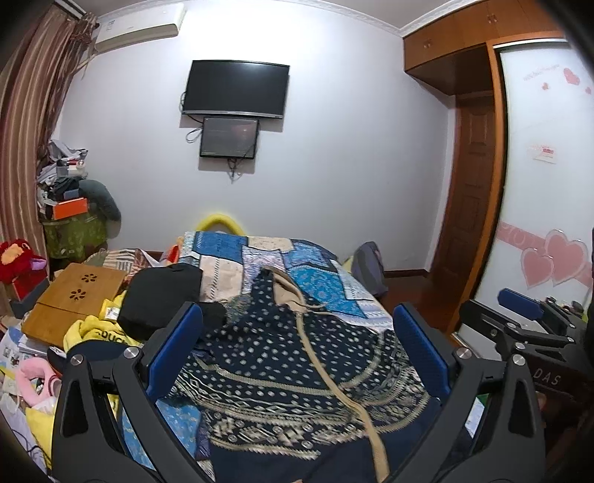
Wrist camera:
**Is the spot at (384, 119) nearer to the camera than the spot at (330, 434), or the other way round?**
spot at (330, 434)

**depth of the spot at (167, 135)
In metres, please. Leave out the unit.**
1.34

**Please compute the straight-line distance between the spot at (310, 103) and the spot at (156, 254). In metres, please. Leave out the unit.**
1.45

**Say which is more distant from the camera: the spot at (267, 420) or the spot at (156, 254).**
spot at (156, 254)

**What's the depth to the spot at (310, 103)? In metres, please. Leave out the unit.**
1.49

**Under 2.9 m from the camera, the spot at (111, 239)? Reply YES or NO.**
YES.

